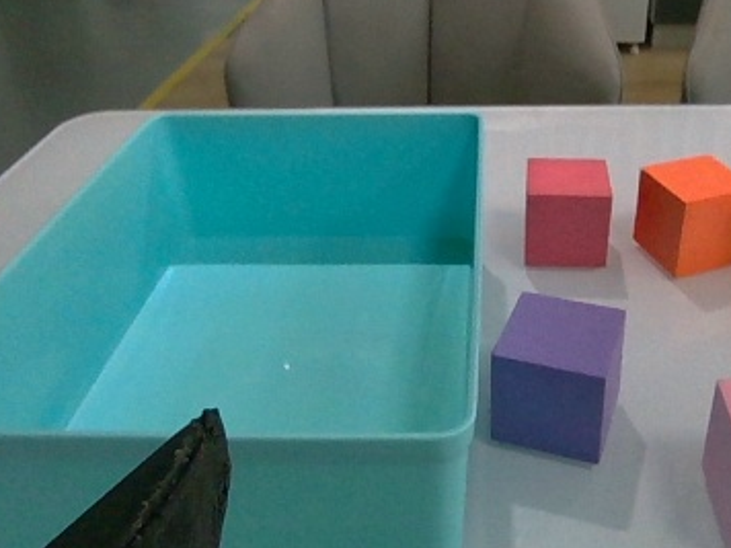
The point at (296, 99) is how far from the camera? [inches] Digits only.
40.4
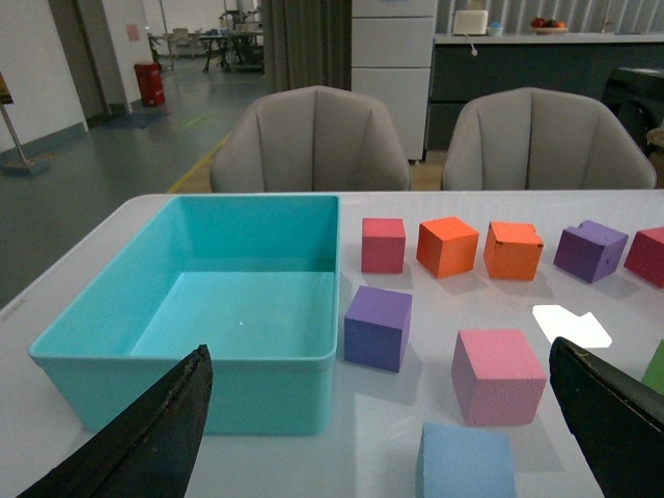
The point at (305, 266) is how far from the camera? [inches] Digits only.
23.6
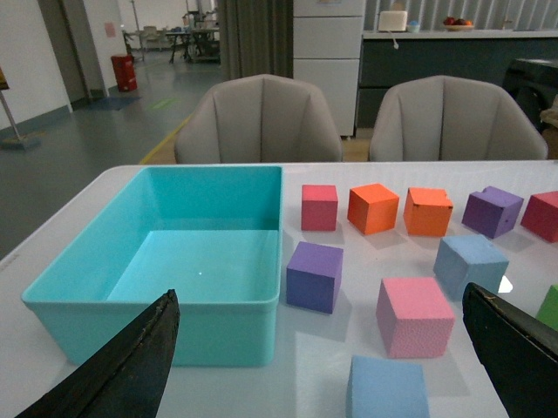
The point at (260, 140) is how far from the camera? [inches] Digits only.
42.0
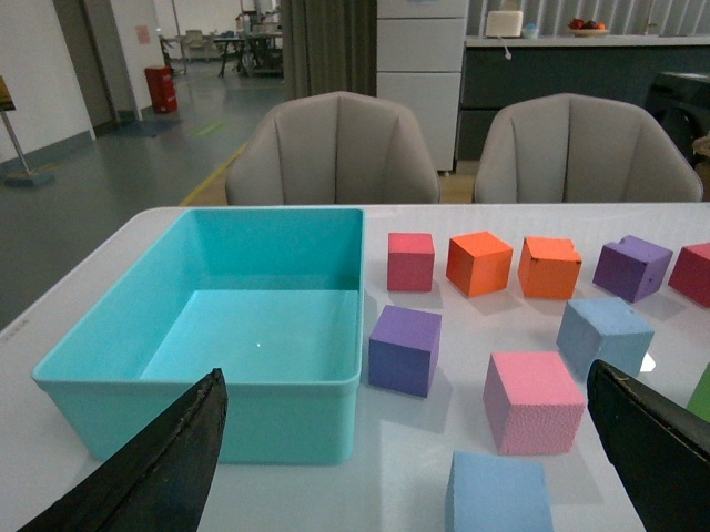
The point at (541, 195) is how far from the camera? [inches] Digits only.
40.2
